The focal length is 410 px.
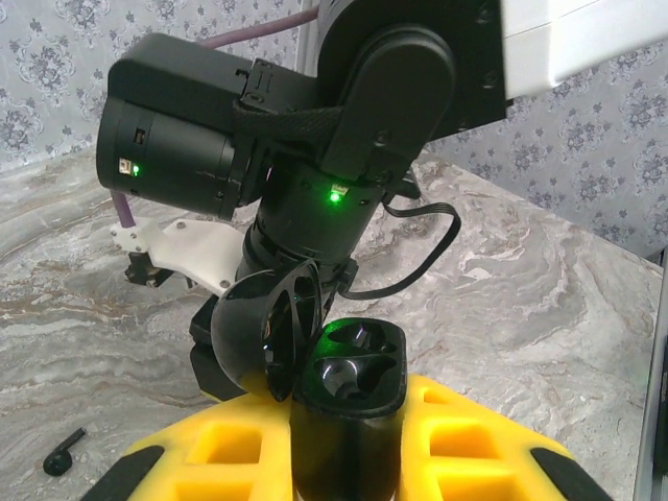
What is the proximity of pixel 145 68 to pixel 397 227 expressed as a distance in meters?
0.418

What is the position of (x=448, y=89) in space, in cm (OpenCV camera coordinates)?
(3.6, -5.4, 13.5)

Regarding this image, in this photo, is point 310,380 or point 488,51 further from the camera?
point 488,51

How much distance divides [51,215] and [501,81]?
1.592 ft

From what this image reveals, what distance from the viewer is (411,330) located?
16.52 inches

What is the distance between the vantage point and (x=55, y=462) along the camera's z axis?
0.271 metres

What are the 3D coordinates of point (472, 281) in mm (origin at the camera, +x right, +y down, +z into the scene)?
(159, 36, 490)

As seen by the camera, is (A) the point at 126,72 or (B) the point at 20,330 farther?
(B) the point at 20,330

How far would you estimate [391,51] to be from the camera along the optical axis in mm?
127

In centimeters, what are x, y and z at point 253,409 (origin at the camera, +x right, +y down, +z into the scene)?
(-1.5, 2.7, 7.1)

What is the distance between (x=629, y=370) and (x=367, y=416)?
0.485m

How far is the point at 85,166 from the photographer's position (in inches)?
20.62

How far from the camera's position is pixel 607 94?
59.2cm

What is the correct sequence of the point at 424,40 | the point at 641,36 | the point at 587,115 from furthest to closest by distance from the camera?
1. the point at 587,115
2. the point at 641,36
3. the point at 424,40

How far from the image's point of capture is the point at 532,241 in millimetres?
571

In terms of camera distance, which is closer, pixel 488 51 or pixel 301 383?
pixel 301 383

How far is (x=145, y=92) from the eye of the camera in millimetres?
160

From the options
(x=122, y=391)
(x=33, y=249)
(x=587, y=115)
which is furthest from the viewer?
(x=587, y=115)

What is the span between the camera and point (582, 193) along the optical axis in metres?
0.673

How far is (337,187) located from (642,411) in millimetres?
409

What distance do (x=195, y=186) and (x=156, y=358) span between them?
9.04 inches

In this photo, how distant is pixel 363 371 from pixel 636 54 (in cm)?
68.6

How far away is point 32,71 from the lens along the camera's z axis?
1.594 ft
